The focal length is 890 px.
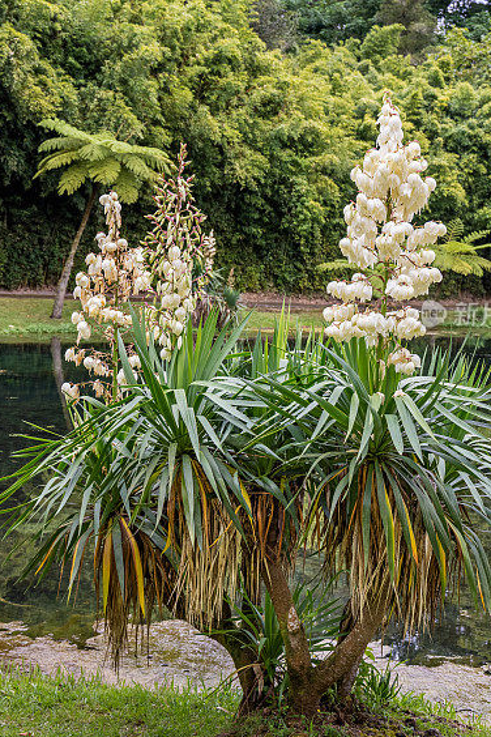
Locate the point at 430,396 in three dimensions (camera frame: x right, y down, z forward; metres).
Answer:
(0.63, 0.09, 3.01)

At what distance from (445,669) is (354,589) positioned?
1.57 meters

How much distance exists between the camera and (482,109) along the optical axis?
24.3m

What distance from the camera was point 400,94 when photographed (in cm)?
2403

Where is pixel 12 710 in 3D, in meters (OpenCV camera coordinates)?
(-0.86, 1.26, 3.43)

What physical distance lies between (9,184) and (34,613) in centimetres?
1377

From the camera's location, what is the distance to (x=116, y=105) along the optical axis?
53.6 ft

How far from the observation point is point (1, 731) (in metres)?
3.22

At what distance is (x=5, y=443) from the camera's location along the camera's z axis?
8029 millimetres

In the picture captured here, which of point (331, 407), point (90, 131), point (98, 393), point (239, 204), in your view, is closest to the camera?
point (331, 407)

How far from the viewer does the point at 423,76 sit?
2501cm

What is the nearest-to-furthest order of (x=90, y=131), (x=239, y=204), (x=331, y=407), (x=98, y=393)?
(x=331, y=407) < (x=98, y=393) < (x=90, y=131) < (x=239, y=204)

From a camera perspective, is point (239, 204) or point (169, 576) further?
point (239, 204)

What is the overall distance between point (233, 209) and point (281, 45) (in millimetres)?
7824

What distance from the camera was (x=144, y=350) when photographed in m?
3.10

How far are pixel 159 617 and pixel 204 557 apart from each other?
1.78 feet

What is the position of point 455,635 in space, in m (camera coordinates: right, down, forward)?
(1.13, 1.43, 4.84)

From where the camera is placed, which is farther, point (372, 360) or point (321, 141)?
point (321, 141)

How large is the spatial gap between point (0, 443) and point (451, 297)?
59.4 feet

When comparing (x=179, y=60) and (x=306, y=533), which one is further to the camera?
(x=179, y=60)

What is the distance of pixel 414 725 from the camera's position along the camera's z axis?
3.39 meters

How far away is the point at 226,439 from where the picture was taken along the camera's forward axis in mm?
3043

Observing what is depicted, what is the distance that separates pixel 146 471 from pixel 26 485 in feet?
15.4
